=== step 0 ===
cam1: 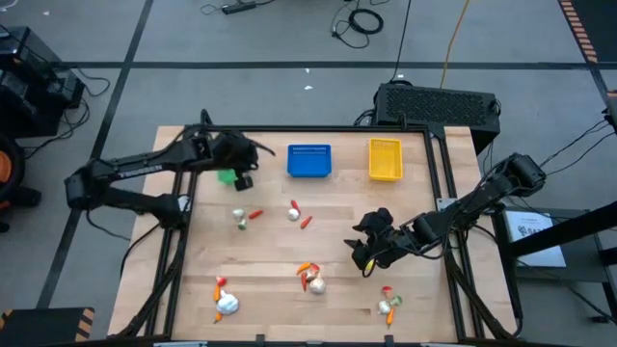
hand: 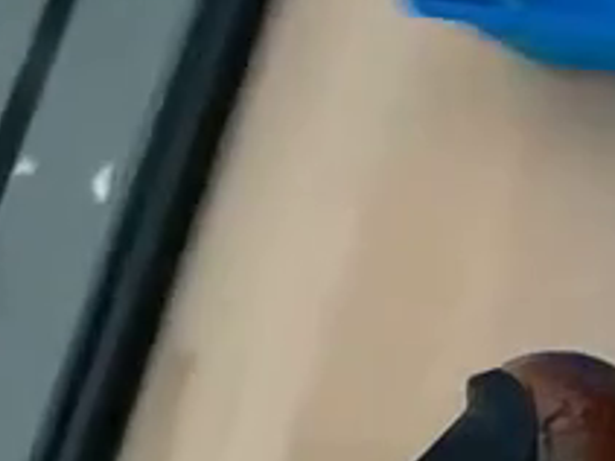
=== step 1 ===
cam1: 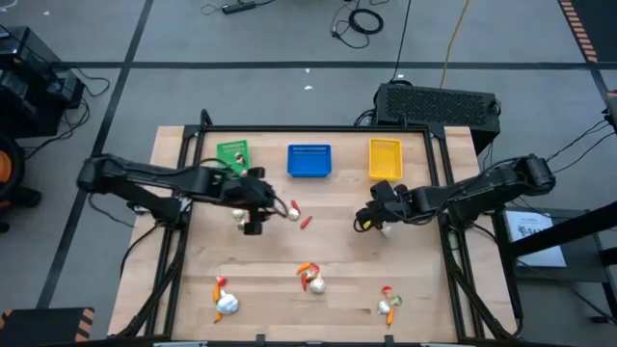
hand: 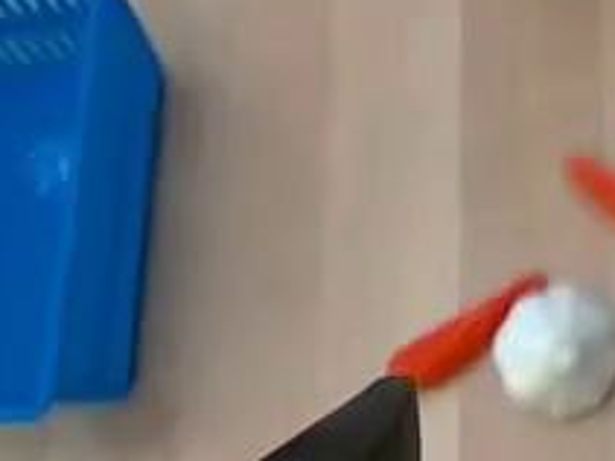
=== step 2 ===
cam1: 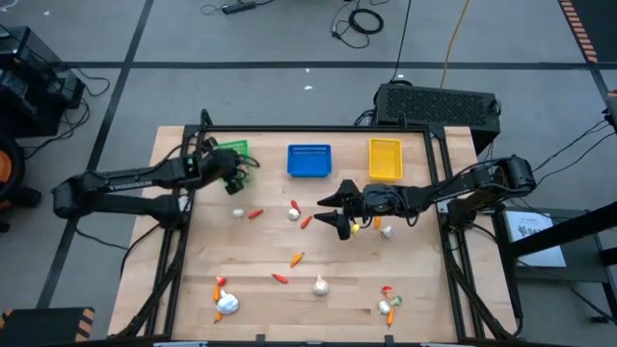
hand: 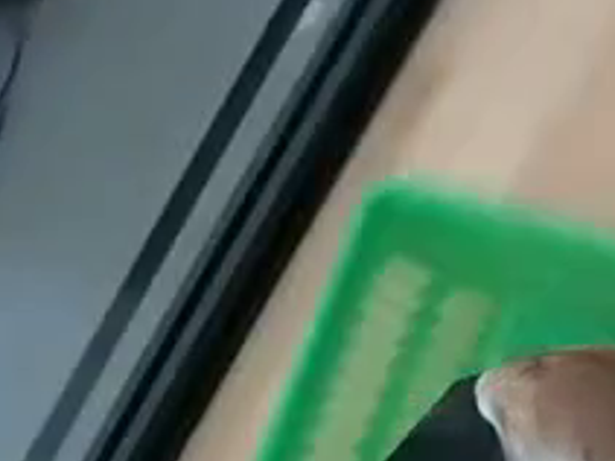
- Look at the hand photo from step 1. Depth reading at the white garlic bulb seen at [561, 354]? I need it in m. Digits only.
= 0.248
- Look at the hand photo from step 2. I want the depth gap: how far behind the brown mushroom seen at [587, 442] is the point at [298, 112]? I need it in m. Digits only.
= 0.232
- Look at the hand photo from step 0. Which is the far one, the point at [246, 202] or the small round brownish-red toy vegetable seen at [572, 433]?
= point at [246, 202]
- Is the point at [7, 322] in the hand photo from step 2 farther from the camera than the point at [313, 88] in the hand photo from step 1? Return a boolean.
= true
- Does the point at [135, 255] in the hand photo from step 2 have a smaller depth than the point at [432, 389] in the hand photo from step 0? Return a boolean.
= false
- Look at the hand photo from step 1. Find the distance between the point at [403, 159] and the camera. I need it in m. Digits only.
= 0.317
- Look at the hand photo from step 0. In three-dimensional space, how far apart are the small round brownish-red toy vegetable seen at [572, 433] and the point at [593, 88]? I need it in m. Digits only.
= 0.204
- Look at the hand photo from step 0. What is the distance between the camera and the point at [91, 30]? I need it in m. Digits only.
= 1.650
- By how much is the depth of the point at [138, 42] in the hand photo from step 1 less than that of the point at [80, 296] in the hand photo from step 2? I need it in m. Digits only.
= 1.493
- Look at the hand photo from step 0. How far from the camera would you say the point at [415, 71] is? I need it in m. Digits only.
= 0.320
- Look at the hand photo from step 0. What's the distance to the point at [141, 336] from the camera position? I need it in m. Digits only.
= 0.343
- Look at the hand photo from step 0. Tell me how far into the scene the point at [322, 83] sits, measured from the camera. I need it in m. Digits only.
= 0.338
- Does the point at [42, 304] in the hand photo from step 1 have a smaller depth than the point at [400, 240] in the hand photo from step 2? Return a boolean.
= false
